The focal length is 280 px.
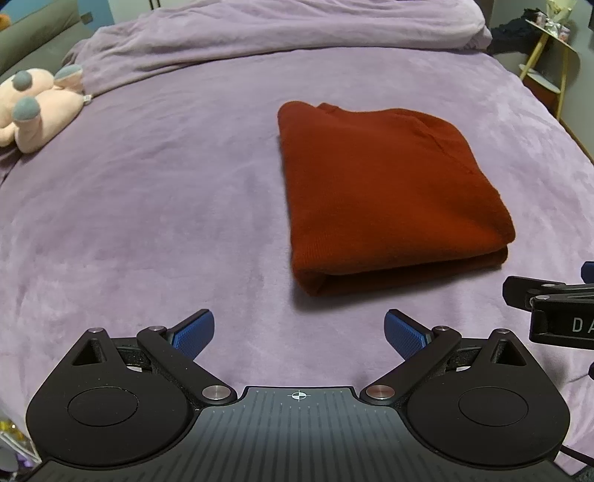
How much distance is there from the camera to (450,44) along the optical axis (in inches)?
22.93

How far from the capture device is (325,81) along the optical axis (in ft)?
1.575

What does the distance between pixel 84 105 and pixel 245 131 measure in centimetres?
68.5

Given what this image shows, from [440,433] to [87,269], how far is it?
14.70 inches

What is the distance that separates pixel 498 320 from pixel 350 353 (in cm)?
15.4

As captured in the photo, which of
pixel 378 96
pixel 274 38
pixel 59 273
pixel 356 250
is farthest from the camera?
pixel 274 38

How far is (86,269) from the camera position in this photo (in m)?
0.276

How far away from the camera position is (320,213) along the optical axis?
0.720ft

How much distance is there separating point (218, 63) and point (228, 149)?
0.420 meters

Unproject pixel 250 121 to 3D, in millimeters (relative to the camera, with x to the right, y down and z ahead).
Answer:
(-74, -200, 414)

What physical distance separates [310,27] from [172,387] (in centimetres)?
79.2

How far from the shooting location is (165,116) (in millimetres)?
460

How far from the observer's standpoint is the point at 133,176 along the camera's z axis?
1.193 feet

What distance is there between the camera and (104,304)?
25.0cm

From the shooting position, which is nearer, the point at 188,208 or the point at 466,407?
the point at 466,407

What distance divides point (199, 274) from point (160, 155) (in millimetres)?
241

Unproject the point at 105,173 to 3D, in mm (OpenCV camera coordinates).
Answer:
(-323, -120, 378)

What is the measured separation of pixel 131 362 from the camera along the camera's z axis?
0.076 meters

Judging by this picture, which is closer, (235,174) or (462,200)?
(462,200)

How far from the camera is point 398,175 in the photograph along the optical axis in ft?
0.791

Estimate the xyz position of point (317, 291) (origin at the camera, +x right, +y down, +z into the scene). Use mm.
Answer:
(17, 39, 227)

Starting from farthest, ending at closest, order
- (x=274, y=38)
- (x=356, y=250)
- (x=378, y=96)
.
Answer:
1. (x=274, y=38)
2. (x=378, y=96)
3. (x=356, y=250)

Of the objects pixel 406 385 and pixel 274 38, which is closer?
pixel 406 385
